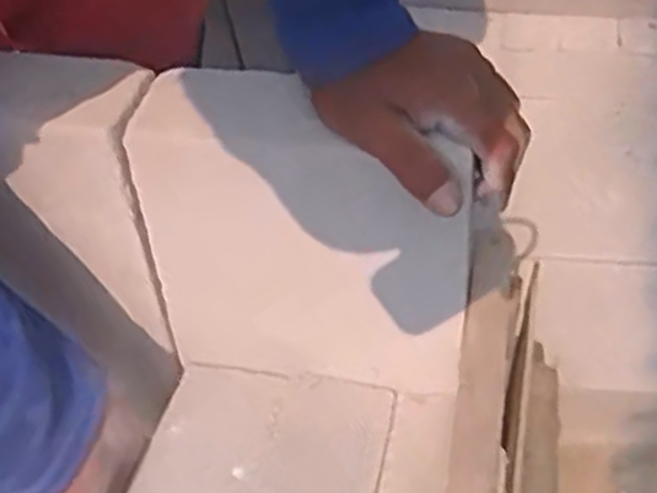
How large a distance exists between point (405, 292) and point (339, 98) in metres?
0.132

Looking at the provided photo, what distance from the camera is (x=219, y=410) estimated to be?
59.4 centimetres

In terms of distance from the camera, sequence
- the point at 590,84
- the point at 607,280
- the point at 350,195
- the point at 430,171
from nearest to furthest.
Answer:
the point at 430,171 → the point at 350,195 → the point at 607,280 → the point at 590,84

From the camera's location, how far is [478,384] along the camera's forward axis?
1.704ft

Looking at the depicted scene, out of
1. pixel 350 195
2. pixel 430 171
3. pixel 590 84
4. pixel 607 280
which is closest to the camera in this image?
pixel 430 171

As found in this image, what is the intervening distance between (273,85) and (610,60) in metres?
0.688

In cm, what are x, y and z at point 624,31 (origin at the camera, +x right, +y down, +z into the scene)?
(38.3, -27.9, 113.2)

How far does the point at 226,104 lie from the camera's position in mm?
545

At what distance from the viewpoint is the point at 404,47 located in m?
0.486

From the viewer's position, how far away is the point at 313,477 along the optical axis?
0.556m

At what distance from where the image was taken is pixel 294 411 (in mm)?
594

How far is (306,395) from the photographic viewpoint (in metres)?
0.599

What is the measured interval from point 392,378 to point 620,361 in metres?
0.424

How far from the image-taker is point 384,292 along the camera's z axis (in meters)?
0.551

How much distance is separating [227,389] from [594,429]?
24.38 inches

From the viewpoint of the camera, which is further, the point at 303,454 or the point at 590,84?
the point at 590,84

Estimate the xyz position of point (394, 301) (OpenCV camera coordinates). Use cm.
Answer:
(4.1, 3.4, 55.1)

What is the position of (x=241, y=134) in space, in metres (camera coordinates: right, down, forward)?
(-0.052, -0.068, 0.543)

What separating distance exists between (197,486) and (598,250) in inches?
23.26

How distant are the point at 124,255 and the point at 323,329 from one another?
13.5cm

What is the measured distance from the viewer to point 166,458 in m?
0.567

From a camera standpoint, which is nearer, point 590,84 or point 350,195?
point 350,195
